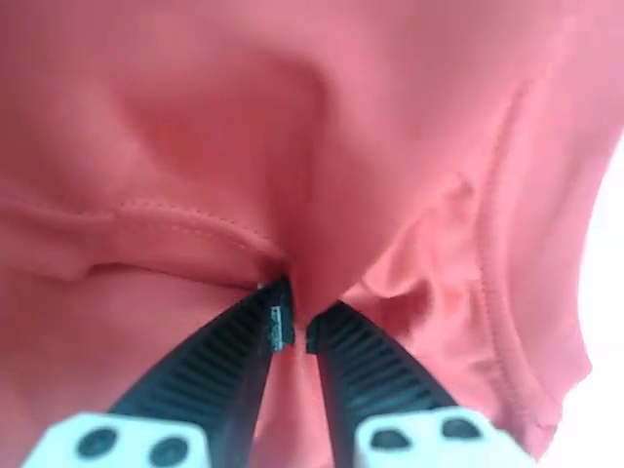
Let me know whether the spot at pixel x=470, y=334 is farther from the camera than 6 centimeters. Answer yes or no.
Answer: yes
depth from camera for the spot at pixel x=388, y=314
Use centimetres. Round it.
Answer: 12 centimeters
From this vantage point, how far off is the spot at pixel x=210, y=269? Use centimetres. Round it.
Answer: 12 centimeters
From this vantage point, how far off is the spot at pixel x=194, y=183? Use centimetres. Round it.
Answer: 11 centimeters
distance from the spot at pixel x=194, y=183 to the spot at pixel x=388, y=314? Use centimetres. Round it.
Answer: 6 centimeters
